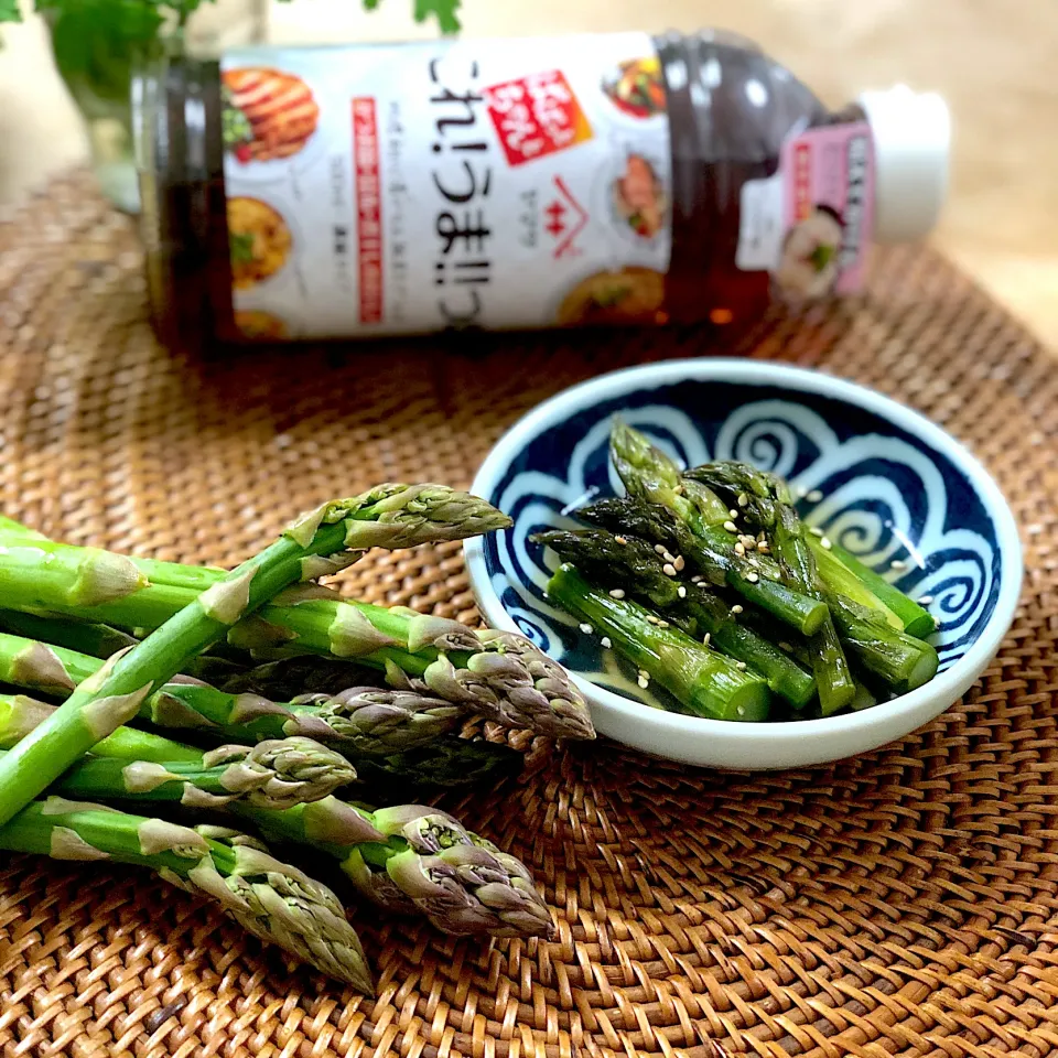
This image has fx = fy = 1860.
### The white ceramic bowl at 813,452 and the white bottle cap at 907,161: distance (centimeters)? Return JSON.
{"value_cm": 7.6}

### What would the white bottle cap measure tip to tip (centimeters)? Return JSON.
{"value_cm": 3.6}

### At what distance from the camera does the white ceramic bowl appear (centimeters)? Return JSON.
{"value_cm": 40.7}

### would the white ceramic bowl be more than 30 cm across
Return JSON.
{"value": false}

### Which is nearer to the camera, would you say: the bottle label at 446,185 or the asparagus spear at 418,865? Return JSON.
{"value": "asparagus spear"}

